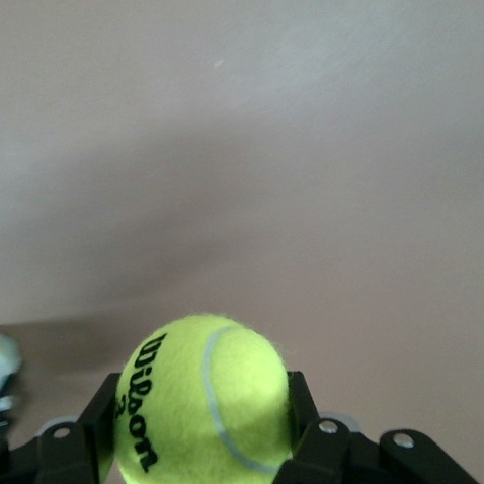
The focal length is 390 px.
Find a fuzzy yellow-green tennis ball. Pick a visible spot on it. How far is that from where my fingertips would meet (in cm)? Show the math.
Where the fingertips would meet: pixel (205, 387), depth ≈ 16.4 cm
Fuzzy yellow-green tennis ball: pixel (203, 407), depth ≈ 12.4 cm
Forward = object depth - fingertip depth = 12.4 - 16.4 = -4.0 cm
Right of the fingertips ≈ 0.2 cm
Down from the fingertips ≈ -0.8 cm
Total distance = √(forward² + right² + down²) = √((-4.0)² + 0.2² + (-0.8)²) = 4.1 cm
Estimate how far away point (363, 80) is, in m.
0.390
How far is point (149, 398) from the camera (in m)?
0.127
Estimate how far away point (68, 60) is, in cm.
38.7
